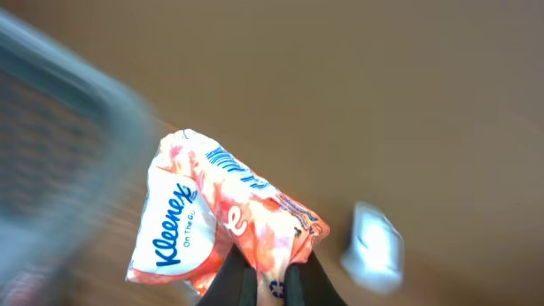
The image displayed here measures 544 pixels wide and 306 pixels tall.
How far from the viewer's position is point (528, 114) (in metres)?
0.479

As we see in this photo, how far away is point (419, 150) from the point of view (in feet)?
1.848

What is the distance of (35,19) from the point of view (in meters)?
0.555

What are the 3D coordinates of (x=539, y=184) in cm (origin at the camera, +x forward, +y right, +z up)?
(55.3, 52.0, -6.1)

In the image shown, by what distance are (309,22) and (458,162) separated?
15.52 inches

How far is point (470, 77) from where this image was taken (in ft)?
1.518

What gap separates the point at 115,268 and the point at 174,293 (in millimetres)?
89

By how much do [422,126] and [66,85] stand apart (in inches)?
21.15

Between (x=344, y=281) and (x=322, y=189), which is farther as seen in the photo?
(x=322, y=189)

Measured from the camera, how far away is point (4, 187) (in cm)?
36.7

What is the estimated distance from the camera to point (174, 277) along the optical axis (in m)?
0.096

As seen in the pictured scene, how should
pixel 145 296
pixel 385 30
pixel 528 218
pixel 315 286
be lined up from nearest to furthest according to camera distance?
pixel 315 286
pixel 145 296
pixel 385 30
pixel 528 218

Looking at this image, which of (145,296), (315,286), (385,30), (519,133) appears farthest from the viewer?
(519,133)

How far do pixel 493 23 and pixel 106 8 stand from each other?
63.3 cm

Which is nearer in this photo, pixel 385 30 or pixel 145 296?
pixel 145 296

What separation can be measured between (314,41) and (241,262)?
46.5cm

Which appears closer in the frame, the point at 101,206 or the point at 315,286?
the point at 315,286

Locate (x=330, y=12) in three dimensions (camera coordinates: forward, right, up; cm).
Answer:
(45.0, 9.2, 22.0)

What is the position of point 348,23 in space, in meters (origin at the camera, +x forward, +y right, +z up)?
(0.454, 0.121, 0.206)

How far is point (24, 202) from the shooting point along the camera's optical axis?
0.376 meters

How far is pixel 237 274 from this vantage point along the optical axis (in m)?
0.069

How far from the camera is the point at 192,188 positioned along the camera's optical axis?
98 millimetres

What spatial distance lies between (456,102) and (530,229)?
1.243 feet
